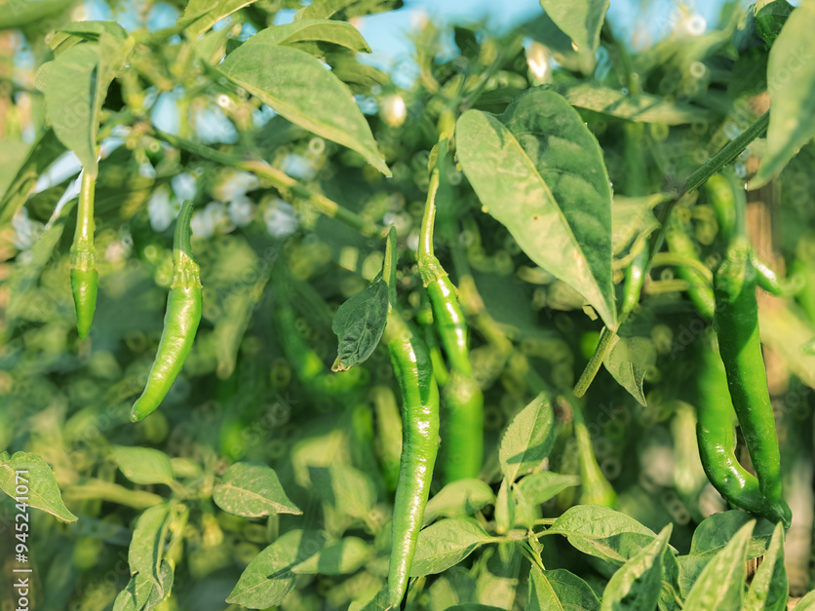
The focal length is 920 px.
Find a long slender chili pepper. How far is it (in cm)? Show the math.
Pixel: (747, 363)
Edge pixels: (738, 194), (773, 515)
Apparent span = √((773 − 738)² + (515 − 194)²) = 323 px
Actual span ≈ 11.6 cm
Distance from the camera = focal length × actual span ÷ apparent span = 920 × 11.6 ÷ 323 = 33.0 cm
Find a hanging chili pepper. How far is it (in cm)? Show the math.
Pixel: (174, 320)
Edge pixels: (147, 415), (192, 205)
Apparent span = √((192 − 147)² + (415 − 205)²) = 215 px
Actual span ≈ 8.2 cm
Distance from the camera = focal length × actual span ÷ apparent span = 920 × 8.2 ÷ 215 = 35.1 cm
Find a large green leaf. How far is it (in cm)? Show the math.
Pixel: (546, 189)
Edge pixels: (505, 111), (614, 329)
Apparent span = √((614 − 505)² + (329 − 111)²) = 244 px
Actual span ≈ 7.0 cm
Distance from the camera = focal length × actual span ÷ apparent span = 920 × 7.0 ÷ 244 = 26.4 cm
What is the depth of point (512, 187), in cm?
26.6
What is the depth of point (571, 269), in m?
0.25
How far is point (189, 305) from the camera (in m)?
0.35
